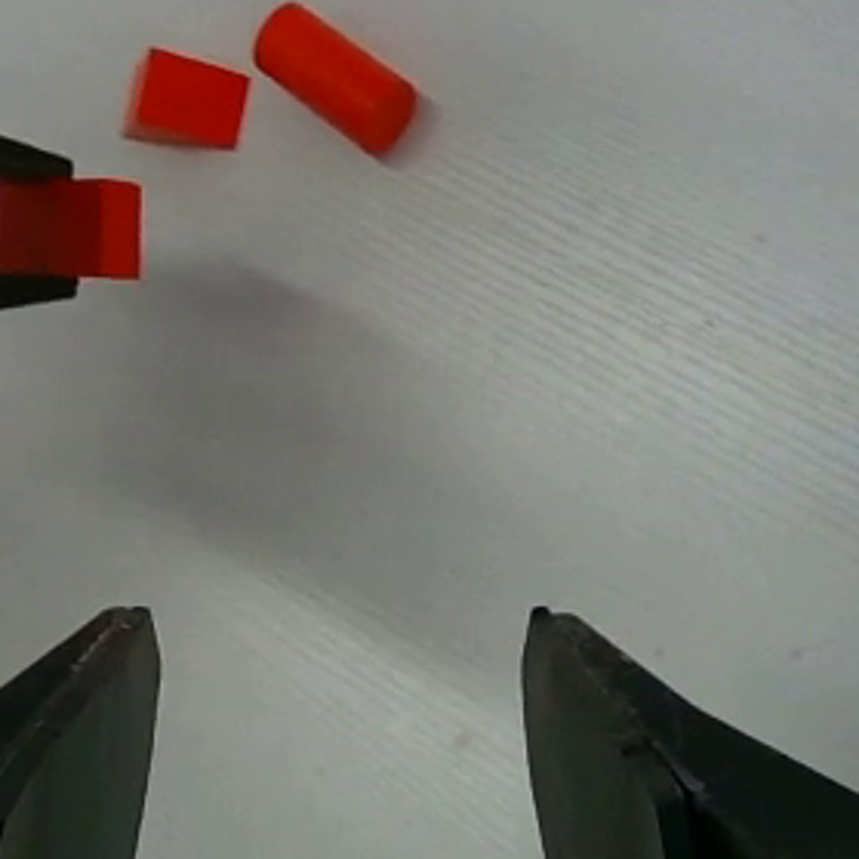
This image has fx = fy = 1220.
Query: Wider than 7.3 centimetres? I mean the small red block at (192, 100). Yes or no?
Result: no
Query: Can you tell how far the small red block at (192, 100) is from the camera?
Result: 39.3 centimetres
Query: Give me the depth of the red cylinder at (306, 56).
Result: 36.5 centimetres
